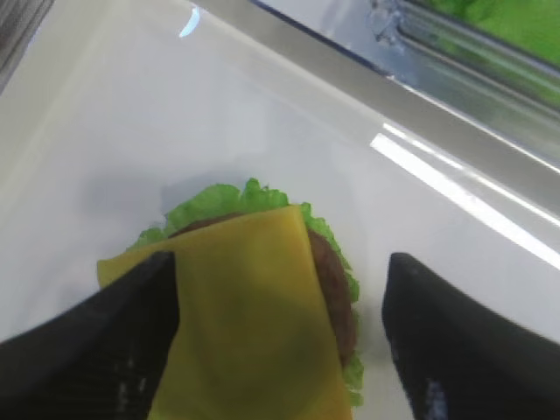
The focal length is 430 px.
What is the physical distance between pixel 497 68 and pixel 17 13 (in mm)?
237

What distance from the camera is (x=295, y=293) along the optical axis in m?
0.157

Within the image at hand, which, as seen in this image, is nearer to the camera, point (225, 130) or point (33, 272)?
point (225, 130)

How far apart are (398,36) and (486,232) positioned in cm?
9.1

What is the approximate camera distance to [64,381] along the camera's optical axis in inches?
2.47

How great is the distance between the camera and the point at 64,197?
0.247 meters

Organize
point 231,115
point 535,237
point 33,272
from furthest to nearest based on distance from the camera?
1. point 33,272
2. point 231,115
3. point 535,237

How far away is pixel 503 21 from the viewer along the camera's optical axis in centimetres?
15.0

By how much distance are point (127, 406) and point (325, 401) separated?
0.274ft

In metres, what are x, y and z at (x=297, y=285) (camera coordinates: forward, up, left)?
(0.157, -0.033, -0.006)

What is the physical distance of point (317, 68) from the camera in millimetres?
207

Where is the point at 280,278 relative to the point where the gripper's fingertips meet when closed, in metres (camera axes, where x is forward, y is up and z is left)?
(0.037, -0.005, 0.000)

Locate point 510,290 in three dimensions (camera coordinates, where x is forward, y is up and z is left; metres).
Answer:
(0.181, -0.040, -0.096)

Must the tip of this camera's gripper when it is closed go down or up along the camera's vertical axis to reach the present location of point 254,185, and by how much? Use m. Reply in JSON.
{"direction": "up", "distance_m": 0.030}

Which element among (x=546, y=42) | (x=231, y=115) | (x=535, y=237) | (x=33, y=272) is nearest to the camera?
(x=546, y=42)

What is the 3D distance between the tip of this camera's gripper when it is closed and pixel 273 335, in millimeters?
44

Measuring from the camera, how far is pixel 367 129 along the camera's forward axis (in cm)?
20.4

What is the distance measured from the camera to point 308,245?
0.524ft

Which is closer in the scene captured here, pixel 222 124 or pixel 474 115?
pixel 474 115

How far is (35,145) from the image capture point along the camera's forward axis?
0.837ft

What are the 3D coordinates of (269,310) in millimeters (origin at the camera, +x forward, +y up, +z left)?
(159, -42, 5)

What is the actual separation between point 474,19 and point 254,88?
110mm

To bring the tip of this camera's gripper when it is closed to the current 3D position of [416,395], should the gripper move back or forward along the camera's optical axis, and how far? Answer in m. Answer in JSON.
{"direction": "back", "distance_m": 0.023}

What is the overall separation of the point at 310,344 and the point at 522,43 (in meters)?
0.129

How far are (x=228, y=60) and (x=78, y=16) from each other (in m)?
0.089

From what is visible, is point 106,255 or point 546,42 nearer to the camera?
point 546,42

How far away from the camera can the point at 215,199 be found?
19.4 cm
